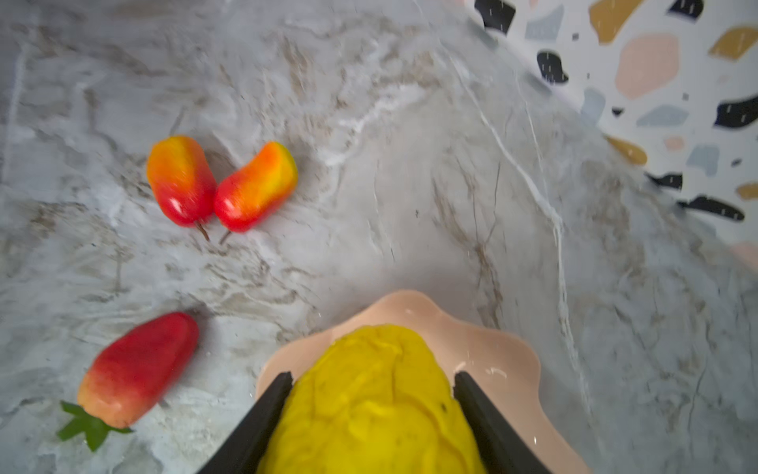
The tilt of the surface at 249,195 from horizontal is 15 deg.
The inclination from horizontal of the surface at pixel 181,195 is 14 deg.
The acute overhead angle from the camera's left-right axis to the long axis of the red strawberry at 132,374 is 49 deg.
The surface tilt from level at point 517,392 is 46 deg.
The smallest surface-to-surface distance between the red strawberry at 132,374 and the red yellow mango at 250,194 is 2.8 inches.
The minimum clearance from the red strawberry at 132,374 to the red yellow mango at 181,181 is 2.5 inches.
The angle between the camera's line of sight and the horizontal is 76 deg.
